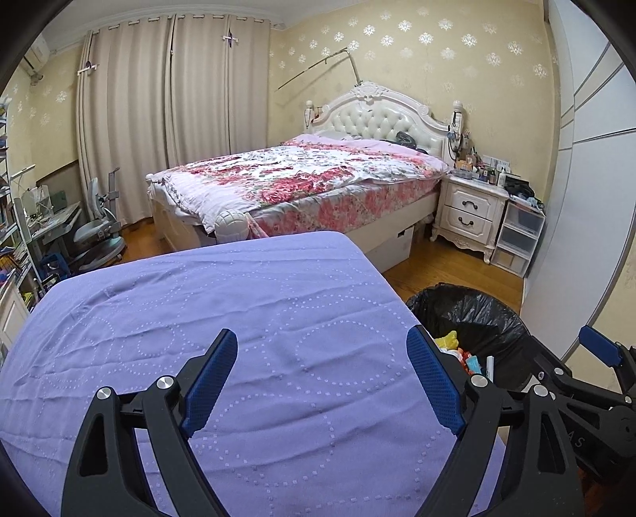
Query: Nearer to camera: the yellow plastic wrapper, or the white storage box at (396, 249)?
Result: yellow plastic wrapper
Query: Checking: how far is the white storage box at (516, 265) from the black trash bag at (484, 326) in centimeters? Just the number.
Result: 155.2
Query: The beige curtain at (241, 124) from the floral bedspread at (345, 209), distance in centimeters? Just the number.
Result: 259.5
